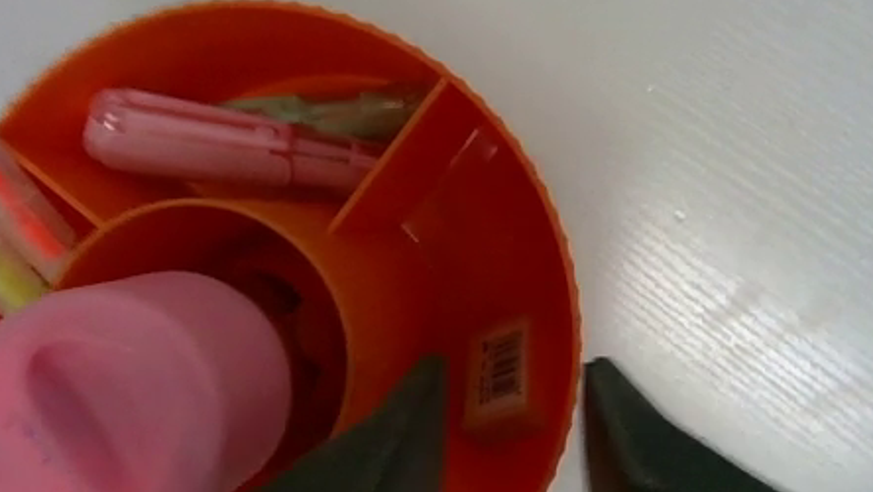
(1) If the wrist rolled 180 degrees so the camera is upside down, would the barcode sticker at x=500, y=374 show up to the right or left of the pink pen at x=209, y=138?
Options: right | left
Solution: left
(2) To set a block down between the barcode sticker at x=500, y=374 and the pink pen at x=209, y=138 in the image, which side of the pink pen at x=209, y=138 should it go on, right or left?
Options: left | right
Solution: right
